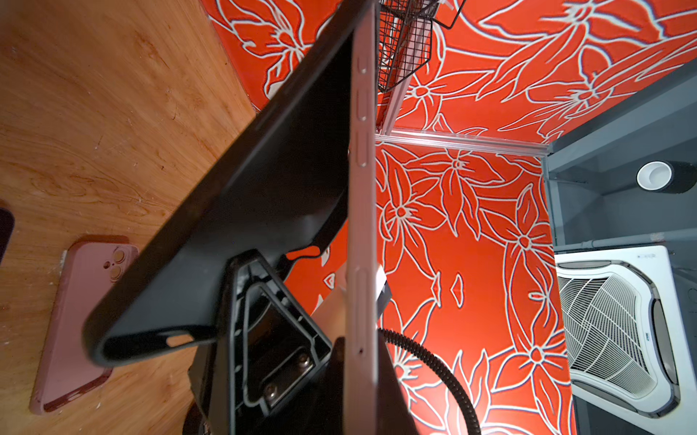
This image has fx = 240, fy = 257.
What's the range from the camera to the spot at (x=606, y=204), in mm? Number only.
2404
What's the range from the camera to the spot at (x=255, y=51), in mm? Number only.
541
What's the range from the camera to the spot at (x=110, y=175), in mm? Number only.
277
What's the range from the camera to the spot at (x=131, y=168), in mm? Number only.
305
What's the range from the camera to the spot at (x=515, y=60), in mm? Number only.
512
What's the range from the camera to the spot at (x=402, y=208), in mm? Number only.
749
